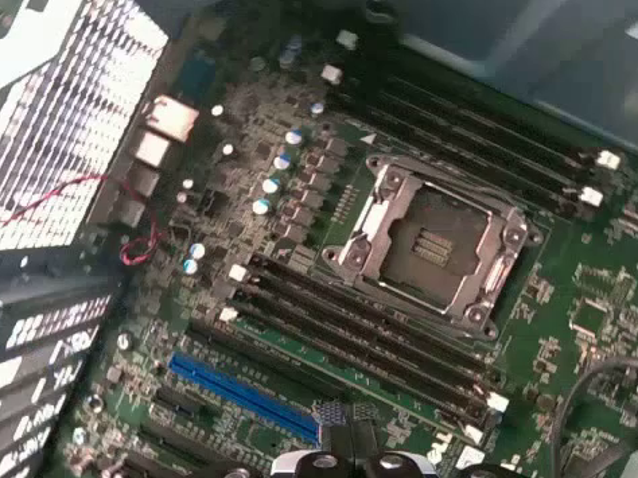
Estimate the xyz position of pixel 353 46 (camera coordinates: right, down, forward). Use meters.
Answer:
(0.019, -0.107, 0.291)

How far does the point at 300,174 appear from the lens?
0.960 ft

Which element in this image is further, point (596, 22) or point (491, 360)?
point (491, 360)

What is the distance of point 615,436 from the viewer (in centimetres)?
28.4

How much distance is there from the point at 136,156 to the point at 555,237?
0.228m

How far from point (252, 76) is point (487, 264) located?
166mm

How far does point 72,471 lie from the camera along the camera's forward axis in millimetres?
298

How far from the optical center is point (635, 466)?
285 mm

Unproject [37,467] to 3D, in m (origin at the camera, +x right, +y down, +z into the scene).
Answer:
(-0.157, 0.127, 0.298)

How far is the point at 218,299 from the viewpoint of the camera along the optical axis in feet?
0.969

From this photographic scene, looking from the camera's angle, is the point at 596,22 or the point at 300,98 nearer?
the point at 596,22

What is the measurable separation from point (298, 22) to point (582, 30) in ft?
0.496

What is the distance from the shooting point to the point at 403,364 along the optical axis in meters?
0.289

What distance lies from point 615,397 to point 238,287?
0.212 meters

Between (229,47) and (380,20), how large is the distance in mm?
86

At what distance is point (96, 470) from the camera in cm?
29.7

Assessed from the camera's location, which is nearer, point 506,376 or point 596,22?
point 596,22

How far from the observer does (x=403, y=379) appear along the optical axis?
288mm

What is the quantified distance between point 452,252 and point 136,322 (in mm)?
179

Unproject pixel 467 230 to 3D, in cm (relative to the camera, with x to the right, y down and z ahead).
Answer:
(8.0, -0.4, 28.6)

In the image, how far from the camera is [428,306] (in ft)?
0.941
